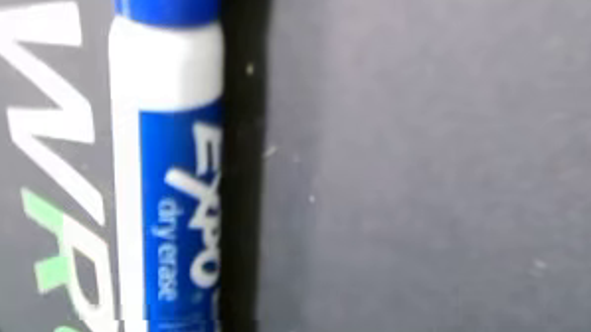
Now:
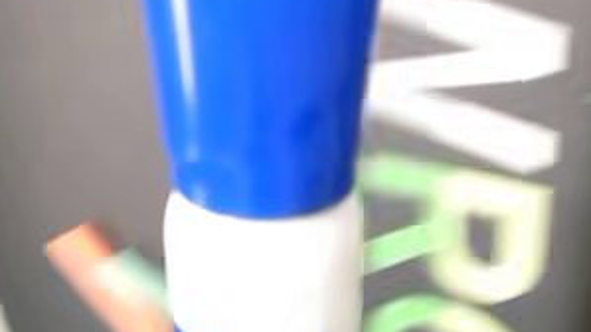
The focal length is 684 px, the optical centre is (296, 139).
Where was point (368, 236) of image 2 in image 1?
[33, 259]
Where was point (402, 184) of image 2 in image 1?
[42, 215]
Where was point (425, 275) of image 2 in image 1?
[69, 305]
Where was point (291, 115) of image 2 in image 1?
moved
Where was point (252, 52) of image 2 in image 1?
moved
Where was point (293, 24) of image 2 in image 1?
moved
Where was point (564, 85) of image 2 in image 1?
[100, 153]
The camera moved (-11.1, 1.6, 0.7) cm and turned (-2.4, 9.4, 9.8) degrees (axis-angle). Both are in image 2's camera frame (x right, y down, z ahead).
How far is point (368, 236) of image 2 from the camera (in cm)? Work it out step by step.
In image 1: (33, 259)
Lens distortion: small
Corrected for the turn = (33, 259) rotated by (2.4, -9.4, -9.8) degrees = (-78, 294)
Parallax in x = -78 - 368 = -446 px
Pixels from centre = -78 - 296 = -374 px
Depth = (focal length · move right - pixels from centre · move ahead) / parallax = (684 · (-11.1) - (-374) · 0.7) / (-446) = (-7592.4 - (-261.8)) / (-446) = -7330.6 / (-446) = 16.4 cm
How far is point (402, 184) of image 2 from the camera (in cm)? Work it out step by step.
In image 1: (42, 215)
Lens distortion: small
Corrected for the turn = (42, 215) rotated by (2.4, -9.4, -9.8) degrees = (-77, 246)
Parallax in x = -77 - 402 = -479 px
Pixels from centre = -77 - 296 = -373 px
Depth = (focal length · move right - pixels from centre · move ahead) / parallax = (684 · (-11.1) - (-373) · 0.7) / (-479) = (-7592.4 - (-261.1)) / (-479) = -7331.3 / (-479) = 15.3 cm
